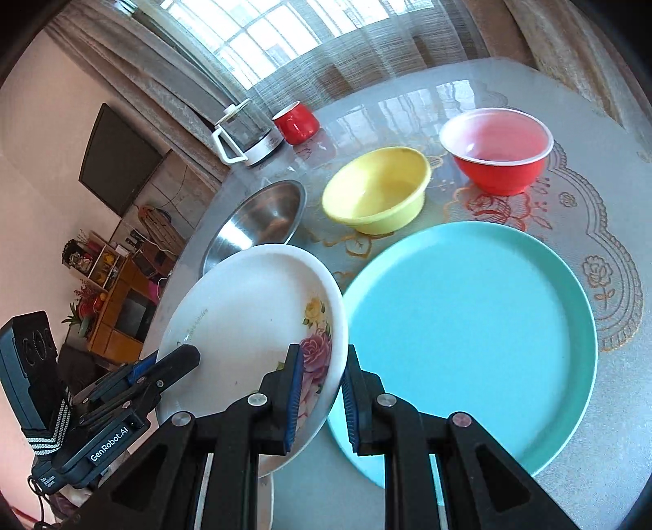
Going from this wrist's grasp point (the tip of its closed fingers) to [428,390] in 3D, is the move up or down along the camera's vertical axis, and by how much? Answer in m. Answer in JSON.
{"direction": "down", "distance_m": 0.032}

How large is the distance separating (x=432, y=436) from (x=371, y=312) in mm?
136

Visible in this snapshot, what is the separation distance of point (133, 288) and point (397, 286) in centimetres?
289.9

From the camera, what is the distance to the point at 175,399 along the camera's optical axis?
0.143 metres

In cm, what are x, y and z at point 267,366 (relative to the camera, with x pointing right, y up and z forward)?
(-3.2, -4.9, 14.2)

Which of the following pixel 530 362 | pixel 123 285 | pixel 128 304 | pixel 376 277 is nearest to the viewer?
pixel 530 362

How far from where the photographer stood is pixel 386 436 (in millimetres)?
65

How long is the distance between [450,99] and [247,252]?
0.441m

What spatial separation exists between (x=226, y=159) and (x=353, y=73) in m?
0.621

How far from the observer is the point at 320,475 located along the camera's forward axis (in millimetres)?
146

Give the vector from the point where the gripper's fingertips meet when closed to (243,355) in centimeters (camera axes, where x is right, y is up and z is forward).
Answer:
(-5.2, -1.0, 2.5)

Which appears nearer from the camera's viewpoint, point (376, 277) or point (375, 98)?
point (376, 277)

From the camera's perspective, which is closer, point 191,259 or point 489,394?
point 489,394

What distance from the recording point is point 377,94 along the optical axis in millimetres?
476

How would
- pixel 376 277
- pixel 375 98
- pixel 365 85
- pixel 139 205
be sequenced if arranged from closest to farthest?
1. pixel 376 277
2. pixel 375 98
3. pixel 365 85
4. pixel 139 205

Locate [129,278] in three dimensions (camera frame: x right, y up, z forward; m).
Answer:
(-2.082, 0.070, 2.146)

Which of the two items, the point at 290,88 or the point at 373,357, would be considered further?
the point at 290,88

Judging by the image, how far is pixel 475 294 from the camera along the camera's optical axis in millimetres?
155

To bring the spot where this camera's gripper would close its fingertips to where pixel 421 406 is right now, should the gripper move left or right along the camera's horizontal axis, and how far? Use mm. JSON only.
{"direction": "right", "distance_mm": 64}

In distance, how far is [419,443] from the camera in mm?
55

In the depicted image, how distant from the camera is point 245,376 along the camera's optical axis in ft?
0.475

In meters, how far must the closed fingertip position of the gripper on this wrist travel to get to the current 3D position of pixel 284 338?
0.029

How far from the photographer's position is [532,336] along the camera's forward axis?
116 mm

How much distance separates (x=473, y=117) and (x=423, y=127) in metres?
0.136

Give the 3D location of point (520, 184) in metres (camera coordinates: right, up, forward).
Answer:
(0.173, 0.086, 0.152)

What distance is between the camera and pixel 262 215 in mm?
336

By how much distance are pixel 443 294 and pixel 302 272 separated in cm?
10.5
